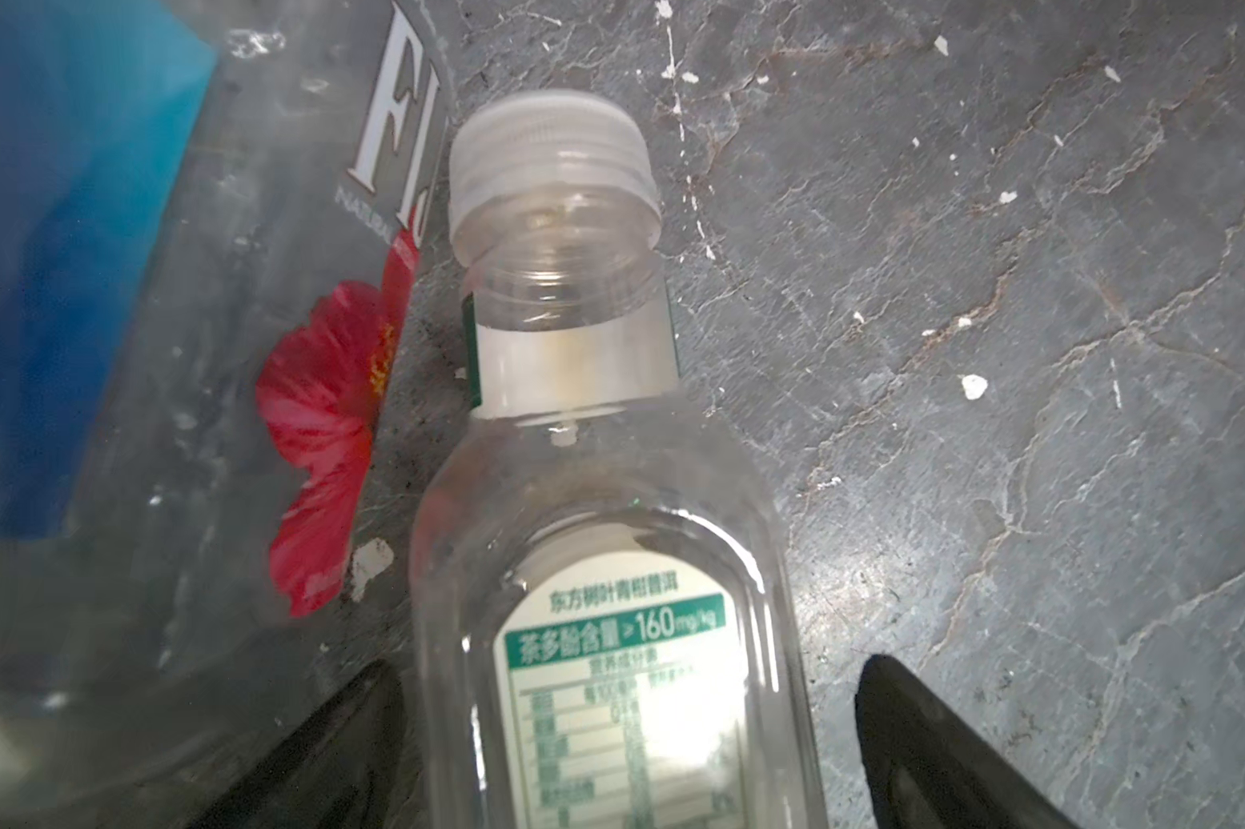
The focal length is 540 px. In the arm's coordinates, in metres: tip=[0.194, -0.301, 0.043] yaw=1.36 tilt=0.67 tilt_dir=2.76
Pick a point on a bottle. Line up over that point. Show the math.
Bottle: pixel (625, 771)
Spot straight below the gripper: (629, 702)
Offset right in the image: about -0.004 m
Offset up in the image: about 0.001 m
Image right, in the arm's axes = (cos(yaw), sin(yaw)) = (cos(1.36), sin(1.36)) = (0.209, 0.978)
Image up, in the arm's axes = (-sin(yaw), cos(yaw)) = (-0.978, 0.209)
Move = offset right * image right + offset up * image up = -0.004 * (0.209, 0.978) + 0.001 * (-0.978, 0.209) = (-0.002, -0.004) m
Goal = tip + move = (0.194, -0.301) + (-0.002, -0.004) = (0.192, -0.305) m
Distance to move = sqrt((-0.002)^2 + (-0.004)^2) = 0.004 m
Lined up to begin with (within 0.02 m)? 0.004 < 0.02, so yes
